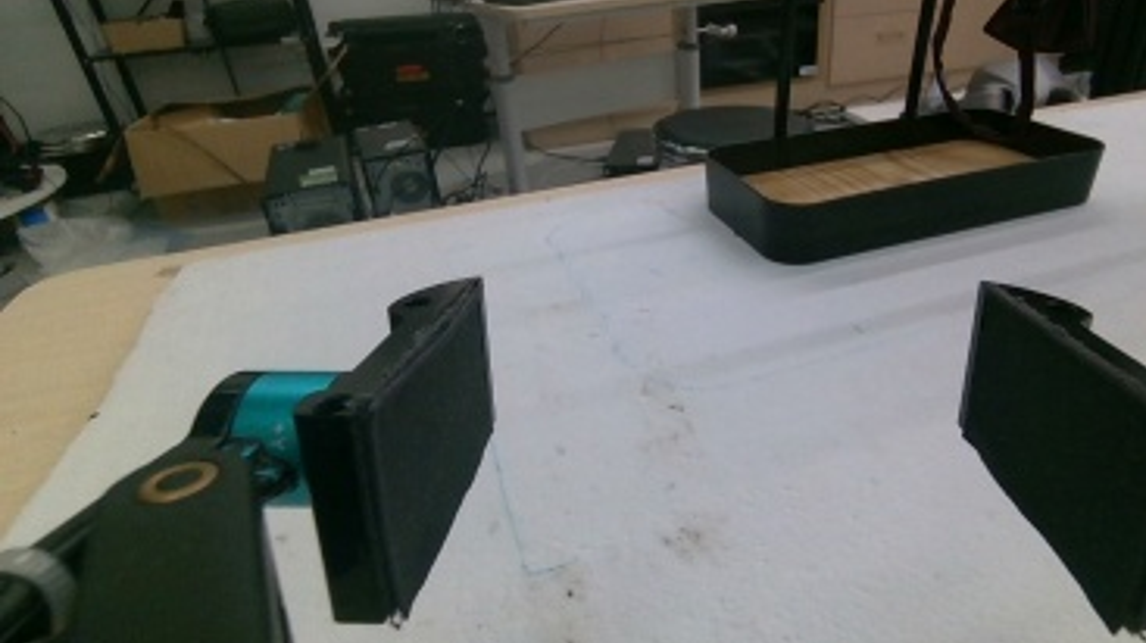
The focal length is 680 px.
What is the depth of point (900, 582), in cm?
17.5
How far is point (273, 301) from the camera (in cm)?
32.6
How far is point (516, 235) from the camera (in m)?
0.381
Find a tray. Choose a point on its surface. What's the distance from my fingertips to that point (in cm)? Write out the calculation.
Where the fingertips would meet: pixel (720, 335), depth ≈ 11.4 cm
Tray: pixel (910, 198), depth ≈ 33.5 cm
Ahead = object depth − fingertip depth = 33.5 − 11.4 = 22.1 cm
Right of the fingertips ≈ 11.3 cm
Down from the fingertips ≈ -5.3 cm
Distance = √(ahead² + right² + down²) = √(22.1² + 11.3² + (-5.3)²) = 25.4 cm
